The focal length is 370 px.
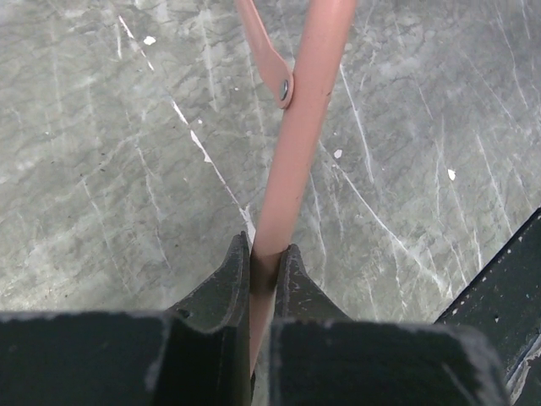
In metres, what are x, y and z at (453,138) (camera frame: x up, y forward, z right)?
(0.055, 0.304, 0.157)

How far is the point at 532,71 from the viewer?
38.1 cm

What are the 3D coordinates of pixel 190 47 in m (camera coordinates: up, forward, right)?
(0.101, 0.240, -0.052)

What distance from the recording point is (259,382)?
58mm

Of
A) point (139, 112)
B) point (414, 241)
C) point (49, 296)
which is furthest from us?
point (414, 241)

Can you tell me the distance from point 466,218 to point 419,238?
0.054 meters

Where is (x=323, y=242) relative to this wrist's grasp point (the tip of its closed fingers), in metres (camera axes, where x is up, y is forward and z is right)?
(-0.007, 0.083, 0.033)

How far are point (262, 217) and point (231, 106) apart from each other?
0.449ft

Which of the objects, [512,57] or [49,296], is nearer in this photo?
[49,296]

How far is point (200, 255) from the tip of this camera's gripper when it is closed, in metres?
0.068

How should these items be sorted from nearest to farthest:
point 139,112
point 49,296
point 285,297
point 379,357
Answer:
1. point 379,357
2. point 285,297
3. point 49,296
4. point 139,112

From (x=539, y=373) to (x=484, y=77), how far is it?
0.265 m

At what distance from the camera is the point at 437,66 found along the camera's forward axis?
1.067 ft

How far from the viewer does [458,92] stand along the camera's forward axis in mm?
325

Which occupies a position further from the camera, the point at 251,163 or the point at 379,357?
the point at 251,163

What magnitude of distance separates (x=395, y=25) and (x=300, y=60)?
272 millimetres

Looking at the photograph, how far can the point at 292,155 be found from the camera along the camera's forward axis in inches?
4.27

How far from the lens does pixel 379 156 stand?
26.9 cm

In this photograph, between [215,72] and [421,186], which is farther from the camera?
[421,186]

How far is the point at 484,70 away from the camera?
0.350 m

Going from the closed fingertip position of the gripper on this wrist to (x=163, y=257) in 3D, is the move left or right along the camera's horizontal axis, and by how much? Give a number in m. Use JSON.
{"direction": "left", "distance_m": 0.057}

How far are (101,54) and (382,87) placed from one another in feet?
0.669

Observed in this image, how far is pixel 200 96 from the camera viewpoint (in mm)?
232

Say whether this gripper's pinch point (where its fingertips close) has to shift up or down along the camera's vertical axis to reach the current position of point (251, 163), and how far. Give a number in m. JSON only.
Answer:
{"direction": "up", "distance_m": 0.043}

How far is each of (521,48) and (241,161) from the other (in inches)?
14.36

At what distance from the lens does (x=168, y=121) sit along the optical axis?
220 mm

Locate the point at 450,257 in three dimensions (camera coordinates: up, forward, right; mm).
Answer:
(-41, 266, 135)
